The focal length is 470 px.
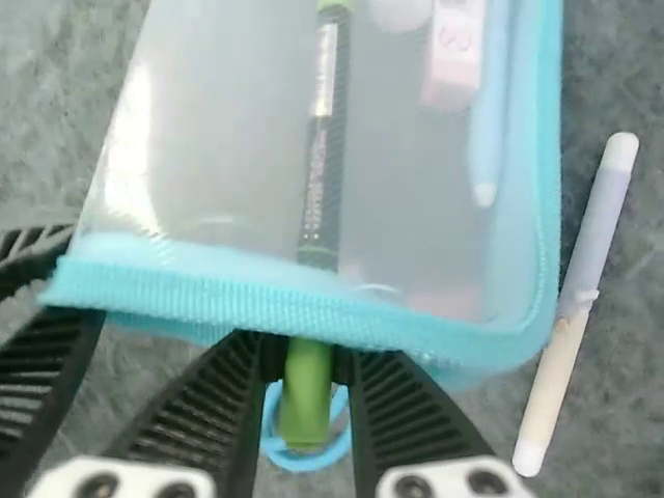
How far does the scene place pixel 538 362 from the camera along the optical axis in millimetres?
197

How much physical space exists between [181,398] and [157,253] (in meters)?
0.05

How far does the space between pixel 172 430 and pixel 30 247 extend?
0.223ft

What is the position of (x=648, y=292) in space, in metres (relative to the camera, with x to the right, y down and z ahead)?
(0.128, 0.018, 0.196)

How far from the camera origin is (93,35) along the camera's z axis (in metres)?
0.20

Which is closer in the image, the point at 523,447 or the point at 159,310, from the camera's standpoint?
the point at 159,310

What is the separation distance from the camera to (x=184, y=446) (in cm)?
7.7

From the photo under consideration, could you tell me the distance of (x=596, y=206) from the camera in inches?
7.59

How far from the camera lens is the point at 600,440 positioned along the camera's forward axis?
19.7cm

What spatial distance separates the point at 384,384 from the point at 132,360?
0.14m

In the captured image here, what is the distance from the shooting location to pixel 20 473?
0.10m

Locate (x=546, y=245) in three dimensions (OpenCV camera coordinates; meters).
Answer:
(0.062, -0.001, 0.142)

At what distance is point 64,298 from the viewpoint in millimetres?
110

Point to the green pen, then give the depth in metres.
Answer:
[308, 398], 0.114 metres

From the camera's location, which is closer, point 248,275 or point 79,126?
point 248,275

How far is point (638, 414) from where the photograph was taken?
0.20 meters

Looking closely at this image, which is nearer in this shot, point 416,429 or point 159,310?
point 416,429

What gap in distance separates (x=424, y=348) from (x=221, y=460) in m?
0.06
